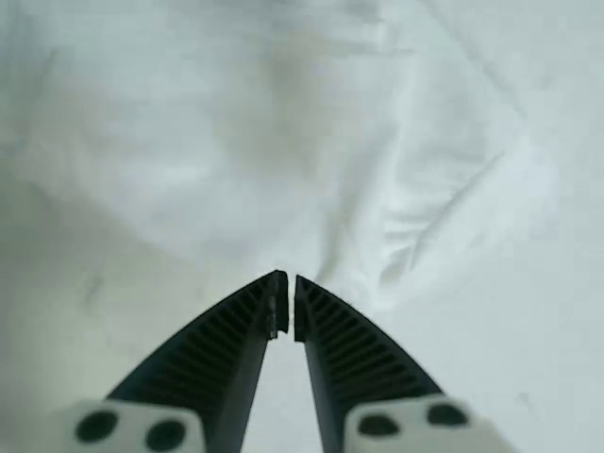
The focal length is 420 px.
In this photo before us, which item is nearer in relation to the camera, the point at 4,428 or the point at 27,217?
the point at 27,217

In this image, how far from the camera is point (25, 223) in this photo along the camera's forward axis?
17.3 cm

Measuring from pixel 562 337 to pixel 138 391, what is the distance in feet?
0.58

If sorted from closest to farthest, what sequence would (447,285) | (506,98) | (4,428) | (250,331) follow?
(250,331) → (506,98) → (447,285) → (4,428)

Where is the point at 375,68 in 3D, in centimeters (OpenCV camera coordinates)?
(2.1, -5.3, 14.3)

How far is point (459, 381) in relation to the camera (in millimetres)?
200

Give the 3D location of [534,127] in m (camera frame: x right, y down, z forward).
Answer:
(0.078, -0.035, 0.149)

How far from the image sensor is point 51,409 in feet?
0.72

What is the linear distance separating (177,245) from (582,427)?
0.698 feet

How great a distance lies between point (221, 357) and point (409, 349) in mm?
121

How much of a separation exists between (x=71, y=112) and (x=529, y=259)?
182 mm

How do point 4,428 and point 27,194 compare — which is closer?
point 27,194

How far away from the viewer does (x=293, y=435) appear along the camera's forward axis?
0.726 ft

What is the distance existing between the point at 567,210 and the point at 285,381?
14.3cm

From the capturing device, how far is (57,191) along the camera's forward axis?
16.7 centimetres

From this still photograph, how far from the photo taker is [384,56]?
14.1cm

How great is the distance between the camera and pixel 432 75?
143mm

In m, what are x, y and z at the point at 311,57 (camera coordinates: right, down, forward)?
(0.000, -0.056, 0.142)

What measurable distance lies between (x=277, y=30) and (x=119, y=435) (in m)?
0.12

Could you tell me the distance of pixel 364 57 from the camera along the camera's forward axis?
141 millimetres

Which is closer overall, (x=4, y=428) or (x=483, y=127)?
(x=483, y=127)

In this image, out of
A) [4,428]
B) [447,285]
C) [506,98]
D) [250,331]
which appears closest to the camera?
[250,331]

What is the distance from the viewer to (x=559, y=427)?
0.691 ft
